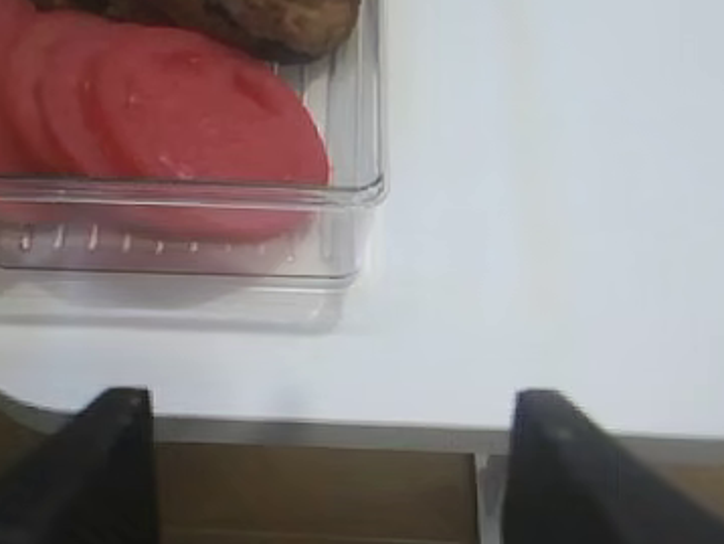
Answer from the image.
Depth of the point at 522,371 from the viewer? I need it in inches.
12 in
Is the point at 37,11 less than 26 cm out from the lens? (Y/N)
N
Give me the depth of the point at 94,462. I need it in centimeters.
9 cm
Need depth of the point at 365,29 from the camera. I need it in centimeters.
38 cm
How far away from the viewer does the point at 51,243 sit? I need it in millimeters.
305 mm
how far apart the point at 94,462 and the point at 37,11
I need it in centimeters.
27 cm
